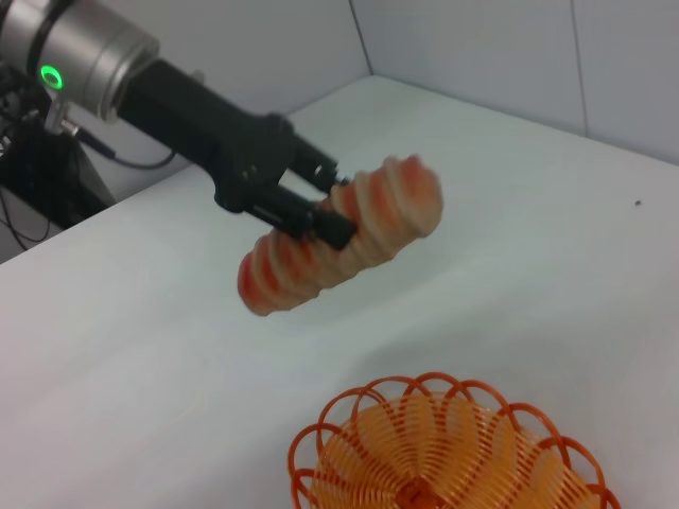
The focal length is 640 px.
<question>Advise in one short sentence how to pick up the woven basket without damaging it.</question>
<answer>Grip its looped rim gently and lift it slowly so the thin strands don't bend or snap.</answer>
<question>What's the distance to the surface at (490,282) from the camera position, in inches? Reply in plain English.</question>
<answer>Estimated at 21.5 in.</answer>
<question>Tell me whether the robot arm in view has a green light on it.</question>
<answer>Yes, it does.</answer>
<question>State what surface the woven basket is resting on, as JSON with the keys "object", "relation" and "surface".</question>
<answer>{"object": "woven basket", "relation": "on", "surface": "white table"}</answer>
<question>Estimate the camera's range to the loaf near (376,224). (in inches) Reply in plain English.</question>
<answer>It's 14.7 in away.</answer>
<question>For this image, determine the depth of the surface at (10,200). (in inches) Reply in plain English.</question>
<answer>75.3 in from the camera.</answer>
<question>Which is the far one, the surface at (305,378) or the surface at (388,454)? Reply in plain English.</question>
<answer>I'd go with the surface at (305,378).</answer>
